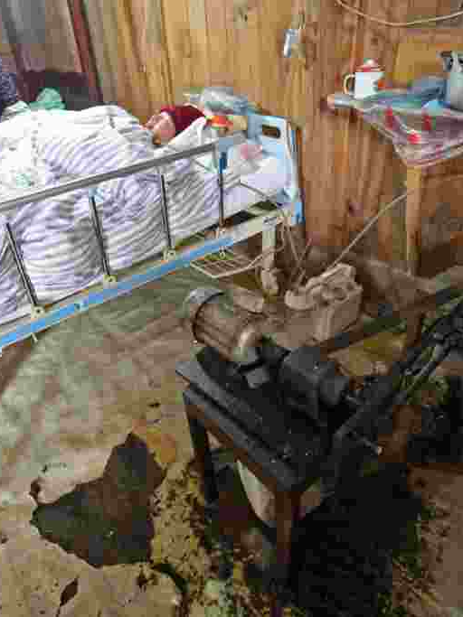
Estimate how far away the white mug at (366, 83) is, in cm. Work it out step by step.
Opposite edges: (343, 80), (383, 79)
Physical size ≈ 18.7 cm
Size in pixels = √((383 − 343)² + (80 − 79)²) = 40 px
Focal length ≈ 420 px
Distance from the camera = focal length × physical size / size in pixels = 420 × 18.7 / 40 = 196.3 cm
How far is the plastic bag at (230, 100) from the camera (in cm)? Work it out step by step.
Opposite edges: (204, 102), (257, 107)
Physical size ≈ 35.1 cm
Size in pixels = √((257 − 204)² + (107 − 102)²) = 53 px
Distance from the camera = focal length × physical size / size in pixels = 420 × 35.1 / 53 = 278.2 cm
